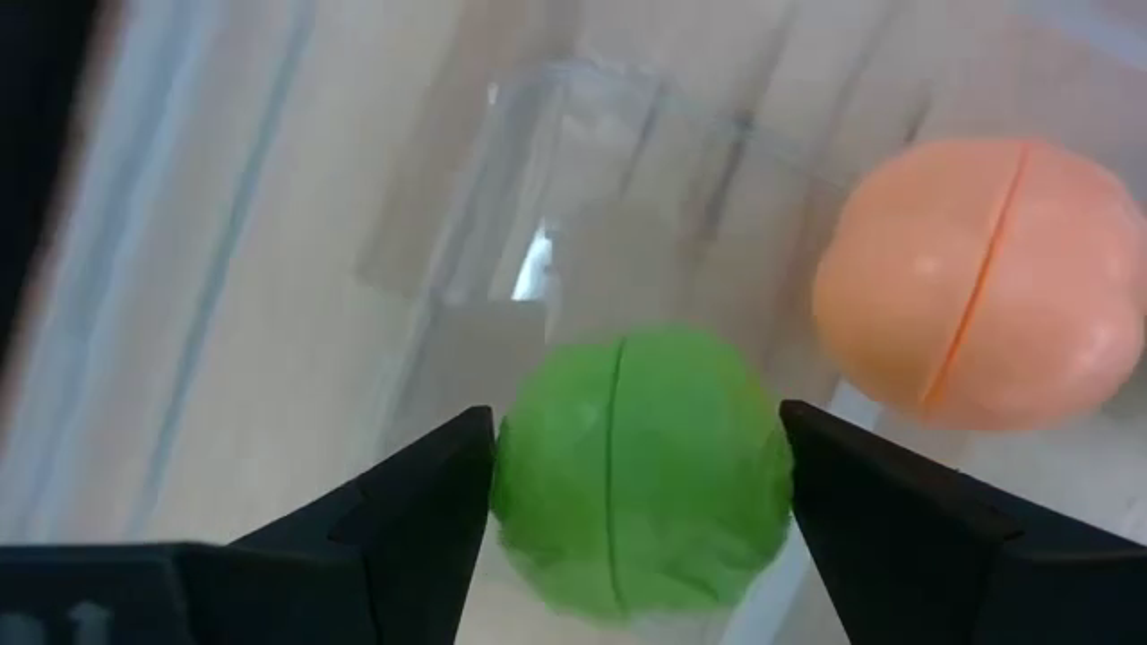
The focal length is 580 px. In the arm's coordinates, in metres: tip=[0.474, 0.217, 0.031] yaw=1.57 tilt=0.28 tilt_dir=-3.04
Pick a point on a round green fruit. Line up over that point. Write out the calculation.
Round green fruit: at (640, 470)
Spot straight below the gripper: (632, 429)
Error right in the picture ≈ -0.001 m
Error up in the picture ≈ 0.002 m
Picture right, in the arm's axes = (cos(yaw), sin(yaw)) = (cos(1.57), sin(1.57)) = (0.001, 1.000)
Picture up, in the arm's axes = (-sin(yaw), cos(yaw)) = (-1.000, 0.001)
Move = error right * picture right + error up * picture up = -0.001 * (0.001, 1.000) + 0.002 * (-1.000, 0.001) = (-0.002, -0.001) m
New position = tip + move = (0.474, 0.217) + (-0.002, -0.001) = (0.472, 0.216) m
Length of the move = sqrt((-0.002)^2 + (-0.001)^2) = 0.002 m
Already lined up (within 0.02 m)? 0.002 < 0.02, so yes
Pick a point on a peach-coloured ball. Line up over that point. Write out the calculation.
Peach-coloured ball: at (972, 283)
Spot straight below the gripper: (632, 429)
Error right in the picture ≈ 0.048 m
Error up in the picture ≈ 0.027 m
Picture right, in the arm's axes = (cos(yaw), sin(yaw)) = (cos(1.57), sin(1.57)) = (0.001, 1.000)
Picture up, in the arm's axes = (-sin(yaw), cos(yaw)) = (-1.000, 0.001)
Move = error right * picture right + error up * picture up = 0.048 * (0.001, 1.000) + 0.027 * (-1.000, 0.001) = (-0.027, 0.048) m
New position = tip + move = (0.474, 0.217) + (-0.027, 0.048) = (0.447, 0.265) m
Length of the move = sqrt((-0.027)^2 + 0.048^2) = 0.055 m
Already lined up (within 0.02 m)? 0.055 >= 0.02, so no
